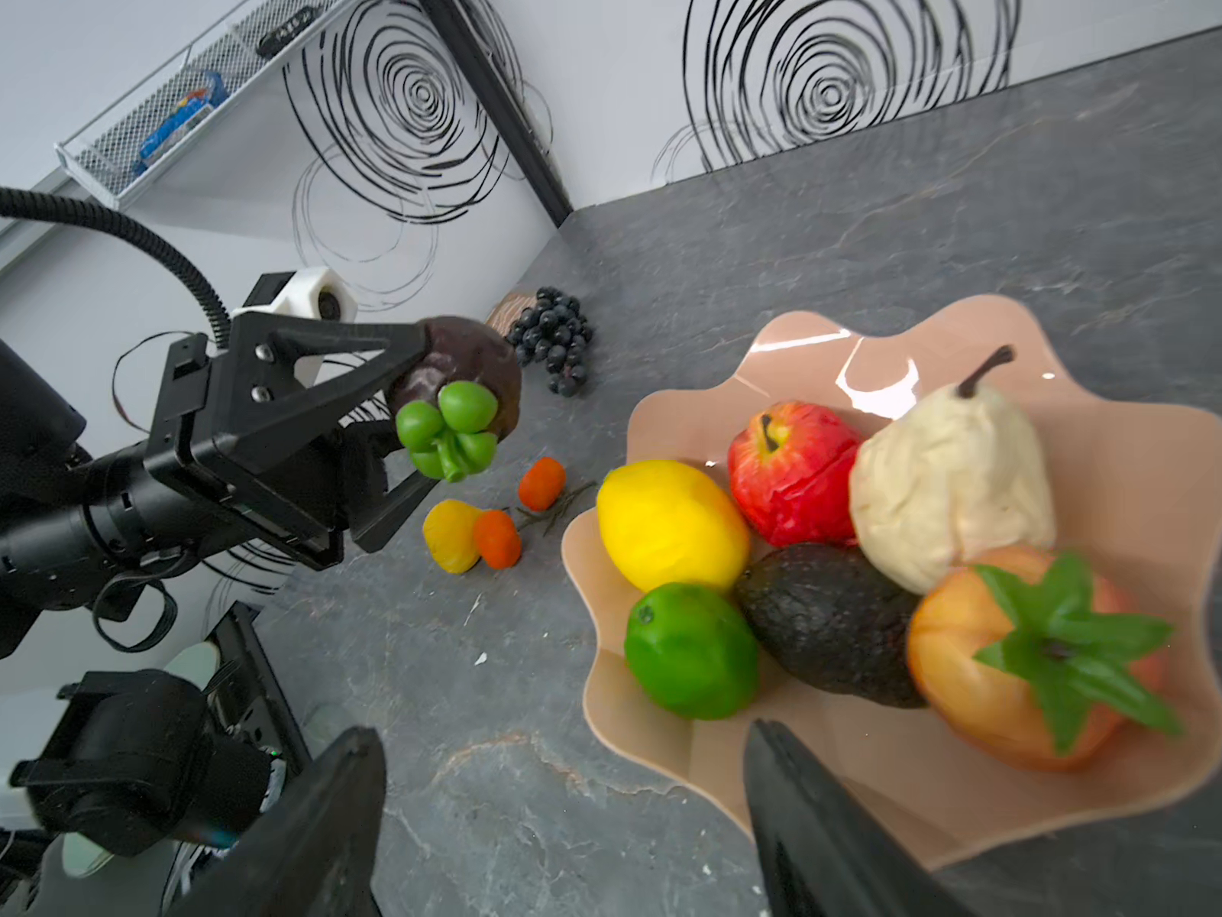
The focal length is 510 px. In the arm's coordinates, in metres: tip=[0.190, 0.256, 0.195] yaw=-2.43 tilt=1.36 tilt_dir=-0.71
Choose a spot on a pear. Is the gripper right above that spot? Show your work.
Pear: at (947, 485)
Where the gripper would land: (826, 913)
Offset right in the picture ≈ 0.099 m
Offset up in the picture ≈ 0.087 m
Picture right, in the arm's axes = (cos(yaw), sin(yaw)) = (cos(-2.43), sin(-2.43)) = (-0.757, -0.653)
Picture up, in the arm's axes = (-sin(yaw), cos(yaw)) = (0.653, -0.757)
Move = offset right * picture right + offset up * picture up = 0.099 * (-0.757, -0.653) + 0.087 * (0.653, -0.757) = (-0.018, -0.131) m
Target = tip + move = (0.190, 0.256) + (-0.018, -0.131) = (0.172, 0.125) m
Length of the move = sqrt((-0.018)^2 + (-0.131)^2) = 0.132 m
Lined up (within 0.02 m)? 0.132 >= 0.02, so no
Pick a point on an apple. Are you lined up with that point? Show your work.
Apple: at (789, 463)
Where the gripper would land: (826, 913)
Offset right in the picture ≈ 0.056 m (as if seen from straight overhead; perspective puts the point's pixel left of the landing spot)
Offset up in the picture ≈ 0.135 m
Picture right, in the arm's axes = (cos(yaw), sin(yaw)) = (cos(-2.43), sin(-2.43)) = (-0.757, -0.653)
Picture up, in the arm's axes = (-sin(yaw), cos(yaw)) = (0.653, -0.757)
Move = offset right * picture right + offset up * picture up = 0.056 * (-0.757, -0.653) + 0.135 * (0.653, -0.757) = (0.046, -0.139) m
Target = tip + move = (0.190, 0.256) + (0.046, -0.139) = (0.236, 0.117) m
Length of the move = sqrt(0.046^2 + (-0.139)^2) = 0.146 m
Lined up (within 0.02 m)? 0.146 >= 0.02, so no
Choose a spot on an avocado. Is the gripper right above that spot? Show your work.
Avocado: at (825, 609)
Where the gripper would land: (826, 913)
Offset right in the picture ≈ 0.045 m
Offset up in the picture ≈ 0.075 m
Picture right, in the arm's axes = (cos(yaw), sin(yaw)) = (cos(-2.43), sin(-2.43)) = (-0.757, -0.653)
Picture up, in the arm's axes = (-sin(yaw), cos(yaw)) = (0.653, -0.757)
Move = offset right * picture right + offset up * picture up = 0.045 * (-0.757, -0.653) + 0.075 * (0.653, -0.757) = (0.015, -0.086) m
Target = tip + move = (0.190, 0.256) + (0.015, -0.086) = (0.205, 0.170) m
Length of the move = sqrt(0.015^2 + (-0.086)^2) = 0.087 m
Lined up (within 0.02 m)? 0.087 >= 0.02, so no
